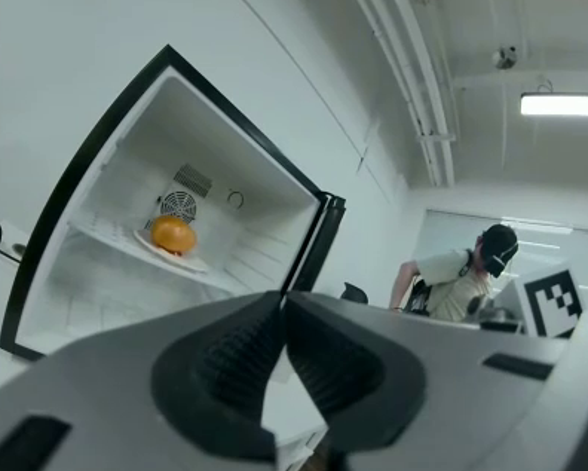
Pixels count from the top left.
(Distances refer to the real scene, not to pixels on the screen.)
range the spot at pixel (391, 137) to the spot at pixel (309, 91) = 1.43 meters
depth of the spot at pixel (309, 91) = 1.26 meters
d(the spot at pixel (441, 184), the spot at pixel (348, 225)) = 1.81 meters
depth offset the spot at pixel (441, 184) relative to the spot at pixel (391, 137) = 0.45 meters
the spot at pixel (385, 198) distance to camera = 2.38 meters
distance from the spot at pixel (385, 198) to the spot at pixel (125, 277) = 2.45 meters
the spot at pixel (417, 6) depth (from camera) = 1.08 meters
